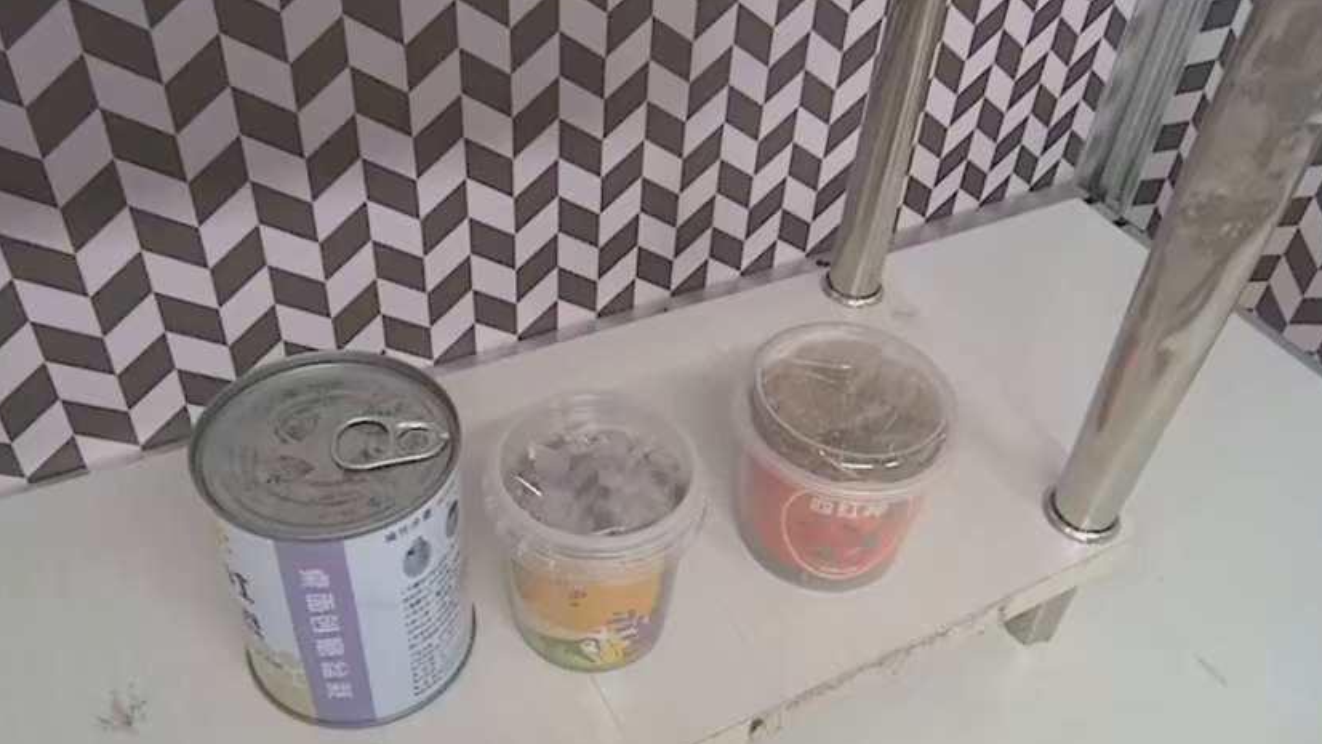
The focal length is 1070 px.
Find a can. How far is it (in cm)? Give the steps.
Position in the image: (330, 442)
Endpoints: (224, 547), (460, 530)
Apparent span = √((460 - 224)² + (547 - 530)²) = 237 px
True span ≈ 6.4 cm
Distance from the camera = focal length × true span / apparent span = 1070 × 6.4 / 237 = 28.9 cm
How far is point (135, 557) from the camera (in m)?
0.372
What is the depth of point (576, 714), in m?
0.349
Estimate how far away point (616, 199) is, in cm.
57.1
